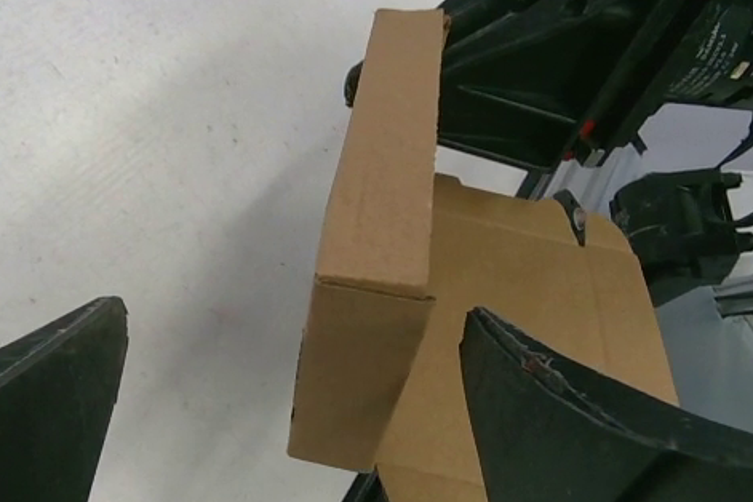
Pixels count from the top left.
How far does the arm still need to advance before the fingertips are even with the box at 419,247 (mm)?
6 millimetres from the fingertips.

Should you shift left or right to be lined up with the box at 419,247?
The box at 419,247? right.

